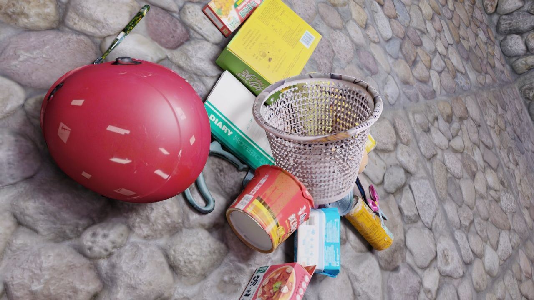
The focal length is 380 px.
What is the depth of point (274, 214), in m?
0.642
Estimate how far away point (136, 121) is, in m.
0.453
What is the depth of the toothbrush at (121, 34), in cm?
67.3
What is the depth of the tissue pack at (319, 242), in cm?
77.3
